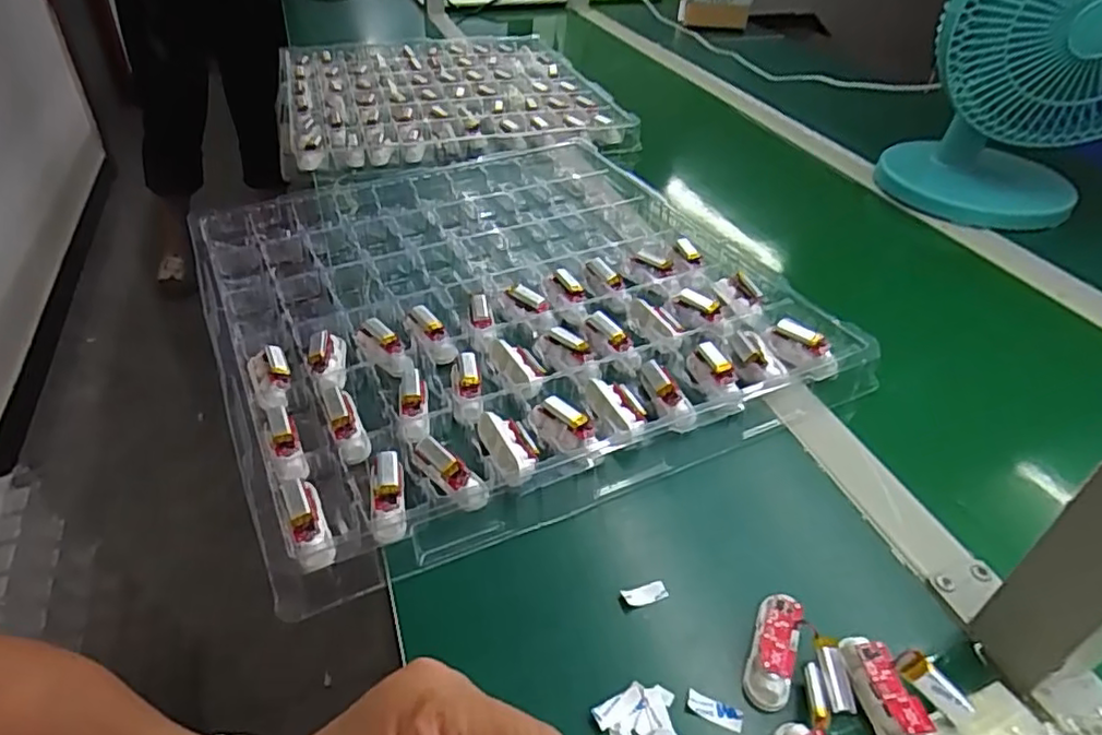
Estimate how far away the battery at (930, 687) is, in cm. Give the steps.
Endpoints: (903, 652), (965, 721)
Physical span: about 4.5 cm
Span in pixels = sqrt((965 - 903)^2 + (721 - 652)^2) = 93 px
Focal length: about 660 px
Distance from the camera = focal length * physical span / span in pixels = 660 * 4.5 / 93 = 31.9 cm
